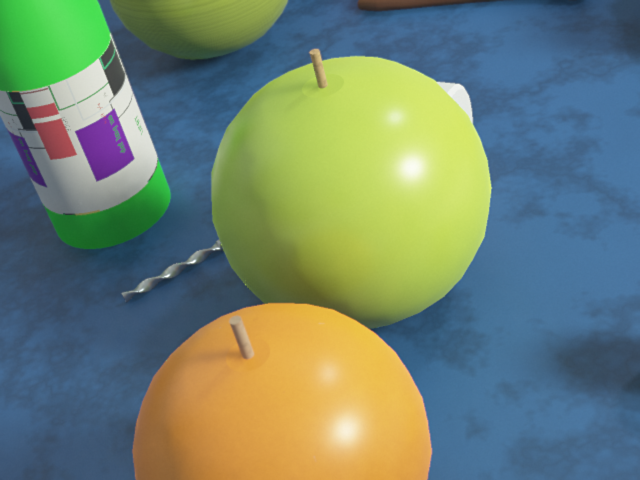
distance camera point x=88, y=475
I need it in mm. No need to be exact. Don't use digits.
Answer: two hundred ninety-two millimetres
Can you tell me whether point x=108, y=197 or point x=446, y=164 is closer to the camera?
Answer: point x=446, y=164
Is point x=314, y=105 less than 350 millimetres out from the lens?
Answer: yes
Hey, which is nearer the camera, point x=494, y=289 or point x=478, y=120?
Answer: point x=494, y=289
